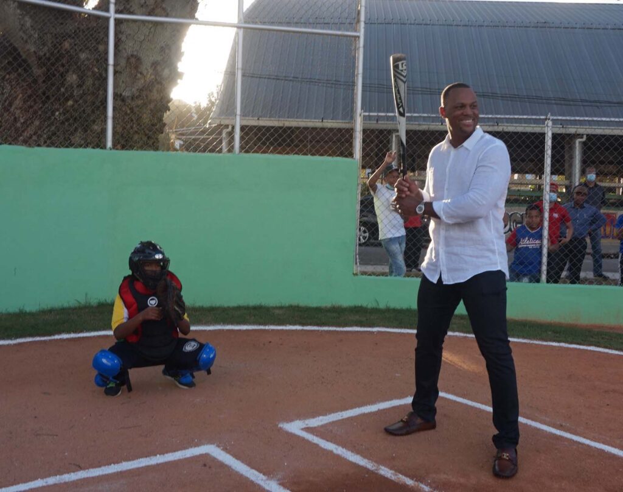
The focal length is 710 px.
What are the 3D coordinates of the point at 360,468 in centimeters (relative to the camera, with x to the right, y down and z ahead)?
(27, 124, 396)

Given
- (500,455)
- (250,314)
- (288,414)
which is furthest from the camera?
(250,314)

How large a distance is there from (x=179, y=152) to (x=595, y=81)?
620 inches

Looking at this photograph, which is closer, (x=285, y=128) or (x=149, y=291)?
(x=149, y=291)

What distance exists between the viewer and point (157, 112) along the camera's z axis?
10117mm

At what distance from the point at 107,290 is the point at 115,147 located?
75.9 inches

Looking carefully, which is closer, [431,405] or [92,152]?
[431,405]

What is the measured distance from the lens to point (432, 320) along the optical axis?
440cm

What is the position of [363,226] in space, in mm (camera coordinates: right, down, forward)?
(1146, -436, 15602)

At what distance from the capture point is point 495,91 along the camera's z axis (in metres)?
20.1

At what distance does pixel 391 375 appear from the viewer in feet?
19.7

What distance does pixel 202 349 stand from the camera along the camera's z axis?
554cm

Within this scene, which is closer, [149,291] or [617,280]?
[149,291]

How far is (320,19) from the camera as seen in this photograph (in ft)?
33.2

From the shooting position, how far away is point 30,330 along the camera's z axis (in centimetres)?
741

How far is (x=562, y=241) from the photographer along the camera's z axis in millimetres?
9938

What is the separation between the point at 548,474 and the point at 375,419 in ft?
4.05

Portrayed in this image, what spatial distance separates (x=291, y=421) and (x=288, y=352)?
205 centimetres

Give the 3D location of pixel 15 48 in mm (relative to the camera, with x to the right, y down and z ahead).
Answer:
(-3753, -2503, 8977)

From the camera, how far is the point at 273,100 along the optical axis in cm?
1689

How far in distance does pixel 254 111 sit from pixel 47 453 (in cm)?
1014

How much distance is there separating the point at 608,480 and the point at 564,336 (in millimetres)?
4263

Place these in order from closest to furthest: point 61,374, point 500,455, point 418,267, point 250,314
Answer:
point 500,455 < point 61,374 < point 250,314 < point 418,267
